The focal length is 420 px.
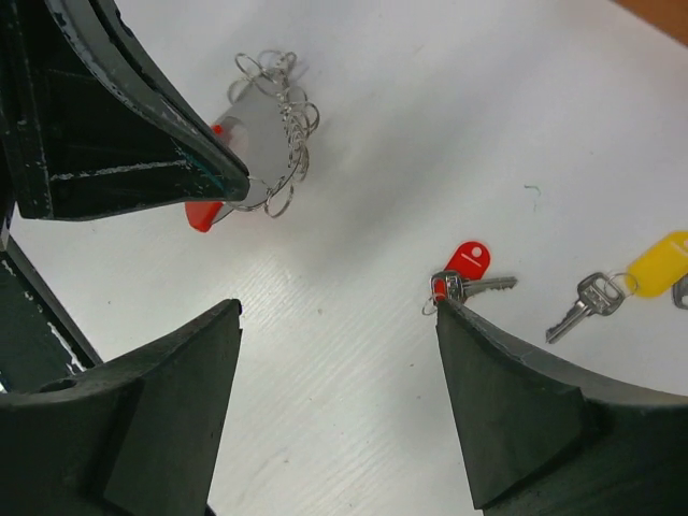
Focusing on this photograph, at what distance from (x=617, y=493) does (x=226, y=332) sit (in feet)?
0.339

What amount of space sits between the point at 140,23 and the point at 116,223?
6.40 inches

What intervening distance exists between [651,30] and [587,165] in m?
0.092

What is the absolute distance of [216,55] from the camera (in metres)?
0.318

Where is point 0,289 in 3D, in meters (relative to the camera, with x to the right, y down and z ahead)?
(-0.277, 0.024, 0.335)

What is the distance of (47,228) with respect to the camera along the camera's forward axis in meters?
0.335

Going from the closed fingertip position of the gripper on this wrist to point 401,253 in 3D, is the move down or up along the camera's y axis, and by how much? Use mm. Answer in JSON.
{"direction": "up", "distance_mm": 21}

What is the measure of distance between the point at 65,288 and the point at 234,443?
0.182 metres

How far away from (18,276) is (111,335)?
99 mm

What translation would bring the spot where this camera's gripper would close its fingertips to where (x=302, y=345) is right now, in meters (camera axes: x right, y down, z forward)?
(-0.026, 0.042, 0.135)

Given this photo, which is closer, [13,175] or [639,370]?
[13,175]

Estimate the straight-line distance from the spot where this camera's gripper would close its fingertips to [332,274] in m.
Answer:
0.136

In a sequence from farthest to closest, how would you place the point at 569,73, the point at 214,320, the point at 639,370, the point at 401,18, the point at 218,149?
the point at 401,18, the point at 569,73, the point at 639,370, the point at 218,149, the point at 214,320

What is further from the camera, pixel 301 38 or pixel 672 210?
pixel 301 38

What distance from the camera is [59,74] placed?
0.385 ft

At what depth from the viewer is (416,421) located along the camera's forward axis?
0.266 meters

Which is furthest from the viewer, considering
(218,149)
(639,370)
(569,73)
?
(569,73)

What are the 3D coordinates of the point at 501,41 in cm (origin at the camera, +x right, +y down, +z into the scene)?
(10.5, -14.5, 27.7)

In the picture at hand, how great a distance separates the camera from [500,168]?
0.270 metres

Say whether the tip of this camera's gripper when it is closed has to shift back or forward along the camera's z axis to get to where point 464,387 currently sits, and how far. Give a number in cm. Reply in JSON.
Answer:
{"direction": "back", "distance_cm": 3.2}

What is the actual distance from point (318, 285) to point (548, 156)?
0.170 metres

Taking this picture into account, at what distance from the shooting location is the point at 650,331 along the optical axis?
0.802 feet

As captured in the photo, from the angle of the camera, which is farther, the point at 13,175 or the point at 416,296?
the point at 416,296

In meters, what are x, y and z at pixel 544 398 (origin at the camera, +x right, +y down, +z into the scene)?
(0.034, 0.024, 0.071)

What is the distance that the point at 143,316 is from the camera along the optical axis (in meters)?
0.311

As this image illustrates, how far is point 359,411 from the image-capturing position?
27.4cm

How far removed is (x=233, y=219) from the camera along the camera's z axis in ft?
0.993
